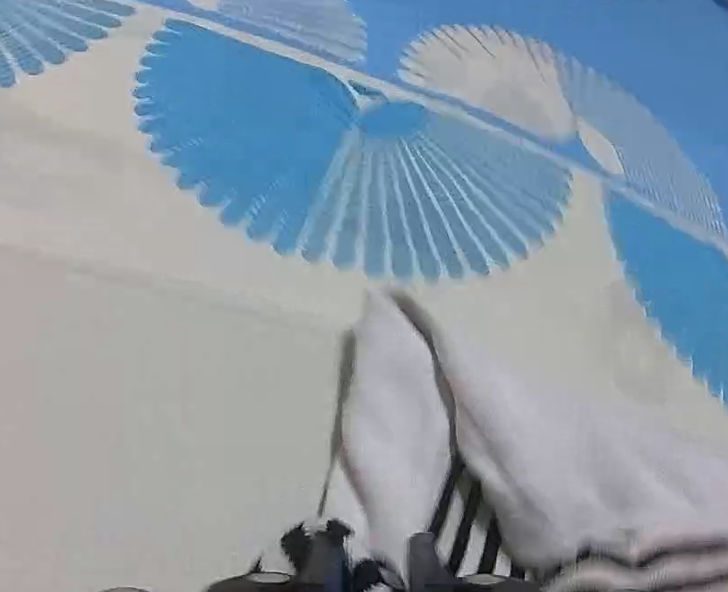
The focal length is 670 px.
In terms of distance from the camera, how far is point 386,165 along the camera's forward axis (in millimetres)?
371

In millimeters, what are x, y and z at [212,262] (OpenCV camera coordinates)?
(-68, -16, 296)

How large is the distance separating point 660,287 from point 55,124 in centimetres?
36.8

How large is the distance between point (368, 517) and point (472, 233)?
18.4 centimetres

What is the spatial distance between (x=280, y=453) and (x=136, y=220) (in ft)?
0.42

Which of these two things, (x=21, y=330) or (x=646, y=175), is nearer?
(x=21, y=330)

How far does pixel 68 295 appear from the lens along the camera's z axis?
26.4cm

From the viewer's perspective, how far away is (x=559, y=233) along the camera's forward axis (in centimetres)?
39.2

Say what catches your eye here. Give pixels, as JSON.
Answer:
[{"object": "soft white cloth garment", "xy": [540, 450]}]

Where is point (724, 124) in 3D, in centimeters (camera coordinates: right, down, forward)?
(35.7, -18.3, 58.6)

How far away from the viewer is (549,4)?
1.943ft

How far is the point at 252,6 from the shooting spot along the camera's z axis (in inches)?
16.75

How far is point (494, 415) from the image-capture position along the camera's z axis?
10.19 inches

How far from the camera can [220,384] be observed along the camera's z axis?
0.26 meters

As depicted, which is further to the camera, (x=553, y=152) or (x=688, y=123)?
(x=688, y=123)

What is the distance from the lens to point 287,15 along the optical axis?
43.0 cm

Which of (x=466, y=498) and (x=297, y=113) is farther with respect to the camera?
(x=297, y=113)

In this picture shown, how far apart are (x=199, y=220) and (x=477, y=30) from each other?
316mm
